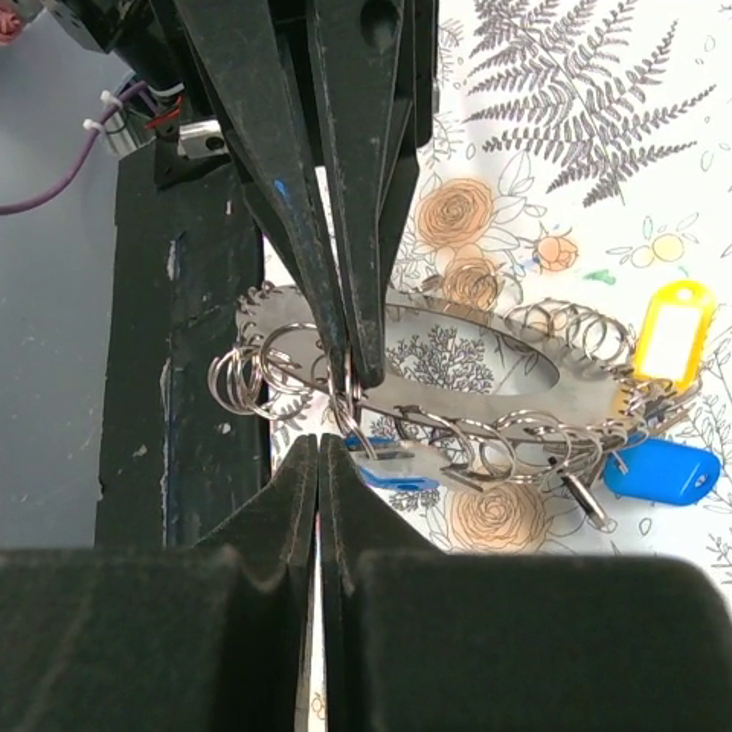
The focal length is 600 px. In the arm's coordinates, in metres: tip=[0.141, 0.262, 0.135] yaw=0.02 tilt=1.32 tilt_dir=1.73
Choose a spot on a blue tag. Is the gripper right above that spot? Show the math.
Blue tag: pixel (665, 471)
Where the gripper would land: (464, 521)
Offset right in the image: about 0.076 m
Offset up in the image: about 0.007 m
Image right, in the arm's axes = (cos(yaw), sin(yaw)) = (cos(0.02), sin(0.02)) = (1.000, 0.020)
Image up, in the arm's axes = (-sin(yaw), cos(yaw)) = (-0.020, 1.000)
Move = offset right * image right + offset up * image up = 0.076 * (1.000, 0.020) + 0.007 * (-0.020, 1.000) = (0.076, 0.009) m
New position = tip + move = (0.141, 0.262) + (0.076, 0.009) = (0.217, 0.271) m
Distance to move = sqrt(0.076^2 + 0.009^2) = 0.077 m
Lined up (within 0.02 m)? 0.077 >= 0.02, so no
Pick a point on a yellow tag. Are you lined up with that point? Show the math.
Yellow tag: pixel (682, 305)
Where the gripper would land: (464, 521)
Offset right in the image: about 0.095 m
Offset up in the image: about 0.074 m
Image right, in the arm's axes = (cos(yaw), sin(yaw)) = (cos(0.02), sin(0.02)) = (1.000, 0.020)
Image up, in the arm's axes = (-sin(yaw), cos(yaw)) = (-0.020, 1.000)
Move = offset right * image right + offset up * image up = 0.095 * (1.000, 0.020) + 0.074 * (-0.020, 1.000) = (0.094, 0.076) m
New position = tip + move = (0.141, 0.262) + (0.094, 0.076) = (0.235, 0.338) m
Distance to move = sqrt(0.094^2 + 0.076^2) = 0.121 m
Lined up (within 0.02 m)? 0.121 >= 0.02, so no
